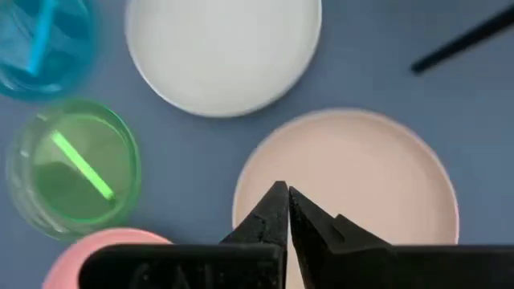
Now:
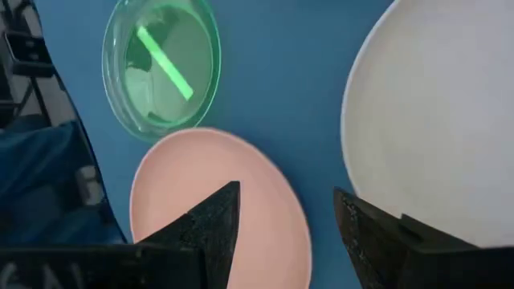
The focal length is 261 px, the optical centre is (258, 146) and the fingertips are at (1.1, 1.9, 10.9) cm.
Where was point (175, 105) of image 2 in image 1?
[96, 205]
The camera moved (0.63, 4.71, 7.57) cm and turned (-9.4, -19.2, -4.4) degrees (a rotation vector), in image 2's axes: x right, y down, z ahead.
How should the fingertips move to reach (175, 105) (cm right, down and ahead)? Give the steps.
Same point in image 1: (96, 205)
Lens distortion: small
With the camera's turn undone = (96, 205) rotated by (9.4, 19.2, 4.4) degrees = (200, 149)
Shift in y = 149 - 105 = 44 px
Pixels from centre = 149 - 146 = 3 px
Depth = (focal length · move down - pixels from centre · move ahead) / shift = (261 · 4.71 - 3 · 7.57) / 44 = (1229.31 - 22.71) / 44 = 1206.6 / 44 = 27.4 cm
Right of the camera = (x - centre x) · depth / focal length = (175 - 258) · 27.4 / 261 = -8.7 cm
Down from the camera = (y - centre y) · depth / focal length = (105 - 146) · 27.4 / 261 = -4.3 cm
Offset = (right, down, depth) - fingertips = (-8.7, -4.3, 27.4) - (1.1, 1.9, 10.9) = (-9.8, -6.2, 16.5) cm
If I closed now, would that point be between the fingertips? no
